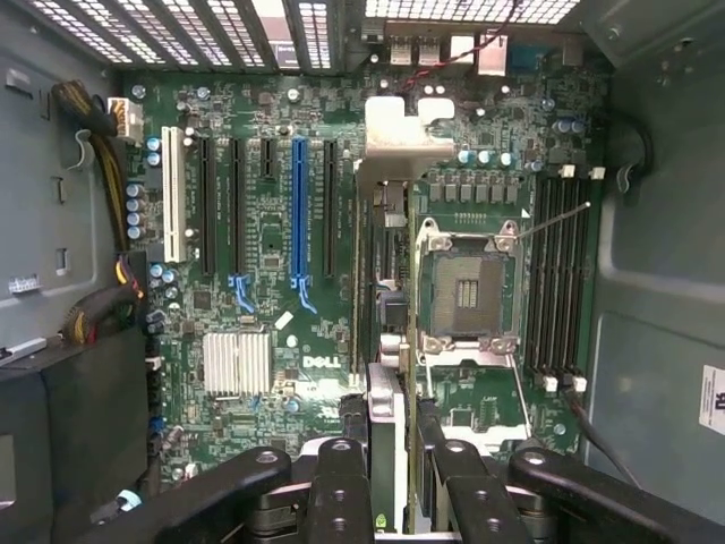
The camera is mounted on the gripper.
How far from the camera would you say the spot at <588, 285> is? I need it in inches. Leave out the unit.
12.3
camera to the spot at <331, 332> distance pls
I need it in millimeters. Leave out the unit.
310
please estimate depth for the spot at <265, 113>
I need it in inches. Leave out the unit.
11.5
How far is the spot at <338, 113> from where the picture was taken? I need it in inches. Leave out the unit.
11.6
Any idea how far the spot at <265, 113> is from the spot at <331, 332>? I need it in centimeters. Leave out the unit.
15.3
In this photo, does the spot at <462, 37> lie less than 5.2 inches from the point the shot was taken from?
no
